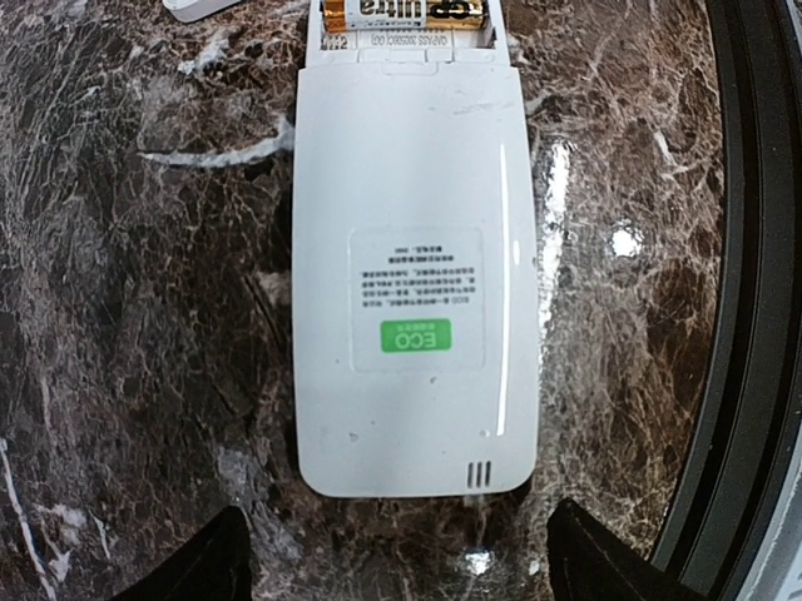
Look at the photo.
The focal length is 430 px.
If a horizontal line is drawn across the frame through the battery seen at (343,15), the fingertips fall below it.
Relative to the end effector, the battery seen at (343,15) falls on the left.
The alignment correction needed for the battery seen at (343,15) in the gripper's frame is 1.5 centimetres to the left and 11.7 centimetres up.
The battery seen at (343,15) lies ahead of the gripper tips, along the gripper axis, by 5.6 centimetres.
